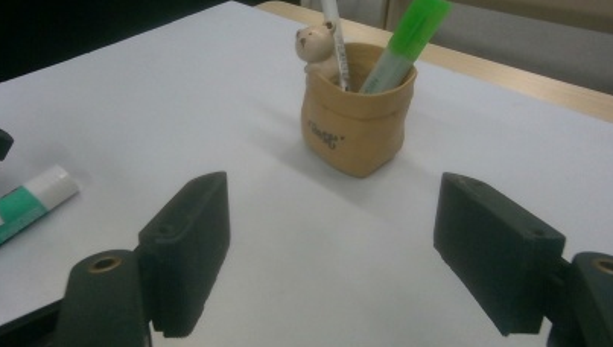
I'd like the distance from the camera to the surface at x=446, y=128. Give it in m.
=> Approx. 0.310 m
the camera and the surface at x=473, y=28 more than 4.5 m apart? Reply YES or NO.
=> NO
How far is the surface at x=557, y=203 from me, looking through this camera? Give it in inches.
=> Approx. 9.7 in
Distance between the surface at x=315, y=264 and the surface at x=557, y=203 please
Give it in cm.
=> Approx. 18.6 cm
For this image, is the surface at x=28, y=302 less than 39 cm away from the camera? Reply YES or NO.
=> YES
